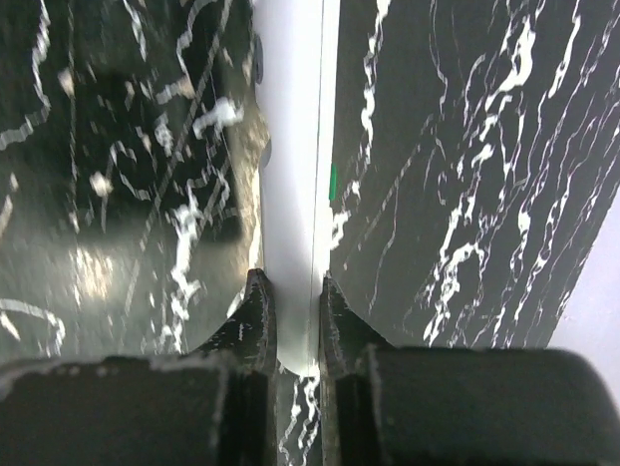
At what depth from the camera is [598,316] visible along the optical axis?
501 mm

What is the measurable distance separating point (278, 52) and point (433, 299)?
0.259 m

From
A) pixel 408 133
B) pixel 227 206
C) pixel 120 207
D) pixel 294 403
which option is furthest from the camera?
pixel 294 403

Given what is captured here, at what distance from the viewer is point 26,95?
126 mm

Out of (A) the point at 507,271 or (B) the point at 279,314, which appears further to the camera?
(A) the point at 507,271

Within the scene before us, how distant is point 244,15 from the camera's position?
153 mm

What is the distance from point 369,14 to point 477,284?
241 millimetres

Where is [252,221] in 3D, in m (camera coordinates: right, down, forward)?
(-0.028, -0.006, 0.190)

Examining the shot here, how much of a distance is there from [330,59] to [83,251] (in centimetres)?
12.3

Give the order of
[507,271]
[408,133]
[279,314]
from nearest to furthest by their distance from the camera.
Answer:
[279,314], [408,133], [507,271]

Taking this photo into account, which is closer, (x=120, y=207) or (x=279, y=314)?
(x=279, y=314)

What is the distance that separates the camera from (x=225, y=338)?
8.8 centimetres

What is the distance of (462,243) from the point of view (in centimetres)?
29.6

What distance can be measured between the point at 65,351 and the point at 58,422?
16.2 cm

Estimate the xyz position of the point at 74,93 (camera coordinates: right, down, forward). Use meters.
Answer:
(-0.080, -0.048, 0.133)

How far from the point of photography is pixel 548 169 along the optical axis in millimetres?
326

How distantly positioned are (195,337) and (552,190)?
1.063 feet

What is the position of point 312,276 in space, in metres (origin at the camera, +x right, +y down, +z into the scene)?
(0.001, 0.013, 0.114)

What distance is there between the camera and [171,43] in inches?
5.64

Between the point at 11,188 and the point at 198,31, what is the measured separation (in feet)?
0.284

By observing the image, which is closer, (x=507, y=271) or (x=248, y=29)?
(x=248, y=29)

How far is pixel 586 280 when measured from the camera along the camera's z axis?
1.572 ft

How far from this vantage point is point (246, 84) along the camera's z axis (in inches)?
6.44
